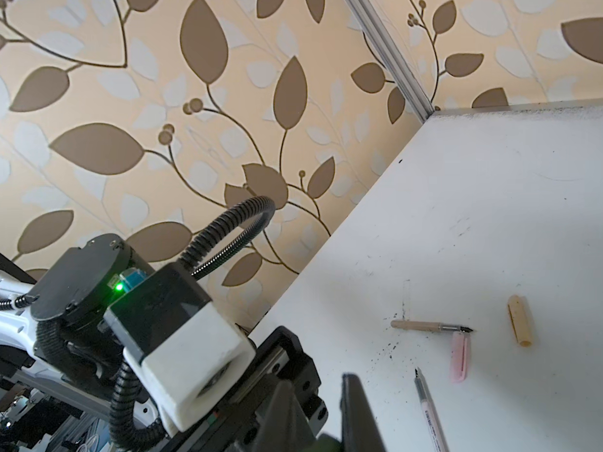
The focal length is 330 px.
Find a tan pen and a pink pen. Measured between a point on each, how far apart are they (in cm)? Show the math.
Tan pen: at (419, 325), depth ≈ 46.8 cm
Pink pen: at (429, 411), depth ≈ 38.6 cm
Difference across the image ≈ 6.9 cm
Depth difference = 46.8 - 38.6 = 8.2 cm
Straight-line distance = √(difference across the image² + depth difference²) = √(6.9² + 8.2²) = 10.7 cm
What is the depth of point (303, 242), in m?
0.86
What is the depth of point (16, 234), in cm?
62.5
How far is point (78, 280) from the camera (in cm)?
18.8
